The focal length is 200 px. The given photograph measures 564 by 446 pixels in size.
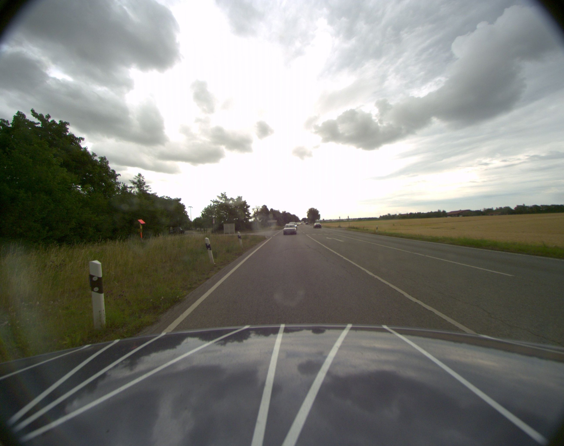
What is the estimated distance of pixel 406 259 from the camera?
8.55m

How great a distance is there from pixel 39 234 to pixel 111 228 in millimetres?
5300

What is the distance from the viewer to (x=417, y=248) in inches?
454

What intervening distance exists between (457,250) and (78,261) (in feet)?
57.6

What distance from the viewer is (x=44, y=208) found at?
9.80m

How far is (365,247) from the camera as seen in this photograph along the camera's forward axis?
494 inches

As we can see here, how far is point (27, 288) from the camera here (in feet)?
16.5

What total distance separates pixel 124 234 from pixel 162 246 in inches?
268

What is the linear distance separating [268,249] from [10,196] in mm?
12129

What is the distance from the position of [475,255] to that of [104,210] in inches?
909

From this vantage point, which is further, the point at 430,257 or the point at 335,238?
the point at 335,238

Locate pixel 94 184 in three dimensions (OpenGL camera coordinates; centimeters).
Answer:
(-1810, 386, -1896)

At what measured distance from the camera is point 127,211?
17.9 meters

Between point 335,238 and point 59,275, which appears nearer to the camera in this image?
point 59,275

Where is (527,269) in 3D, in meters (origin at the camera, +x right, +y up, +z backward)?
(7.90, -1.43, -6.41)

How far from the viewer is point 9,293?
4.76 meters

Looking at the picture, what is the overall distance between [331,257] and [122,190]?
50065 millimetres

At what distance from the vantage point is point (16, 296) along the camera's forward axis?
4.55 m

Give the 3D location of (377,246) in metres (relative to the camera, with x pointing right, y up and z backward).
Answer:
(6.10, -1.38, -12.77)

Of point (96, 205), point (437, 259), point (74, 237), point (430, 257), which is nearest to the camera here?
point (437, 259)

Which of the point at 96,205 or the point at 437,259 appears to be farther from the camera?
the point at 96,205

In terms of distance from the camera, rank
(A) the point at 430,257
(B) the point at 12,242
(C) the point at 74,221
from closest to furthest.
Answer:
(A) the point at 430,257, (B) the point at 12,242, (C) the point at 74,221

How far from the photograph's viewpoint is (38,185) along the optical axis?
10.0 metres
